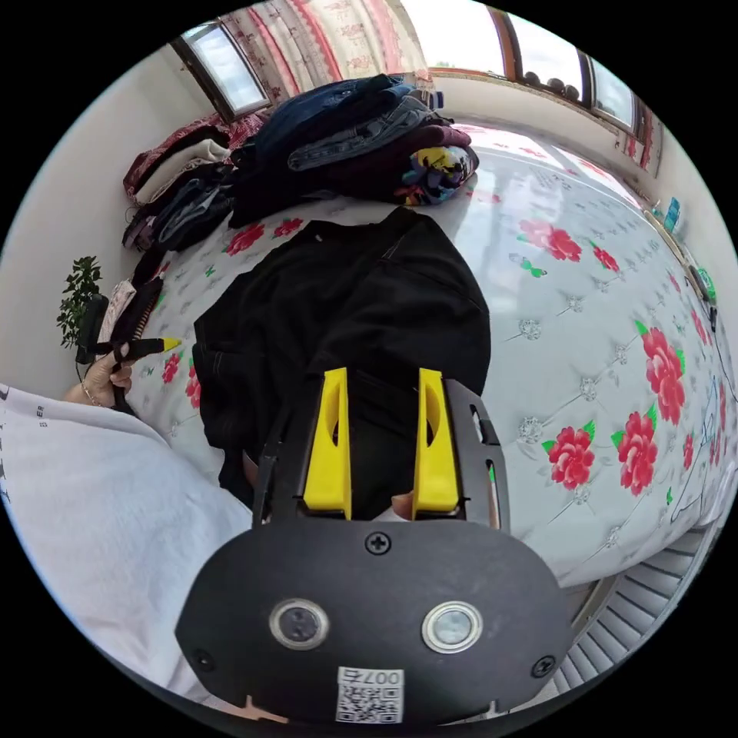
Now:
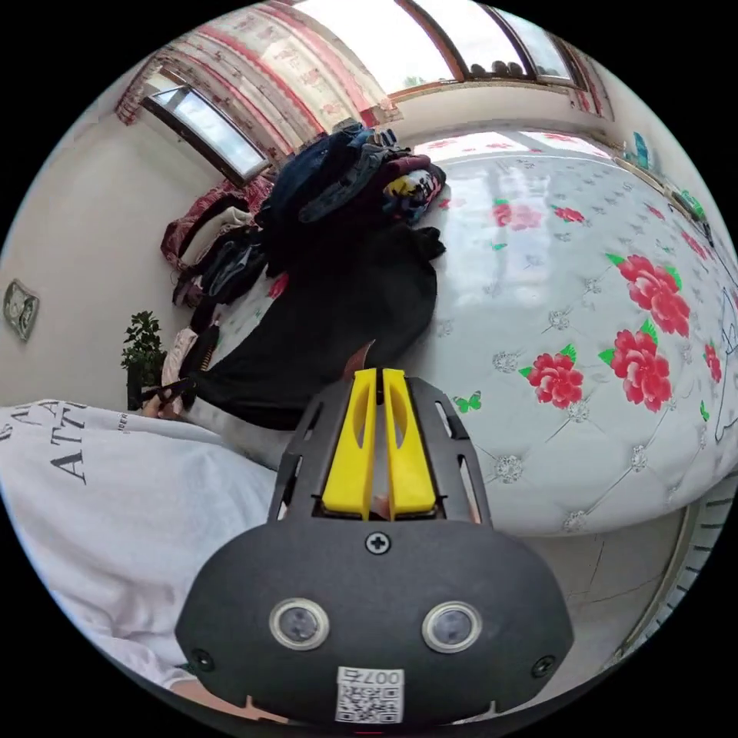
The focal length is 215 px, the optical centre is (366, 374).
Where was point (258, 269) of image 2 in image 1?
[221, 216]
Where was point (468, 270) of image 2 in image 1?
[501, 291]
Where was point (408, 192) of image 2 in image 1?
[444, 168]
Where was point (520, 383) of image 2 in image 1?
[540, 458]
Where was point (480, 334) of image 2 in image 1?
[508, 386]
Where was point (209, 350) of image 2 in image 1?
[146, 312]
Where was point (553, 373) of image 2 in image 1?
[571, 450]
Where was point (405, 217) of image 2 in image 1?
[427, 196]
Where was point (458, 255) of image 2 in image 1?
[490, 266]
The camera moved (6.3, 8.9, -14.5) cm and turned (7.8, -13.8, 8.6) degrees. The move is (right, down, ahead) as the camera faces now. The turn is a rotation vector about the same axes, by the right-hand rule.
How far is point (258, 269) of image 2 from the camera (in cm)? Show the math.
Same point in image 1: (221, 216)
Lens distortion: too large to triangulate
Depth by eye ≈ 108.9 cm
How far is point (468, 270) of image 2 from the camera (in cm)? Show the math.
Same point in image 1: (501, 291)
Lens distortion: too large to triangulate
Depth by eye ≈ 42.9 cm
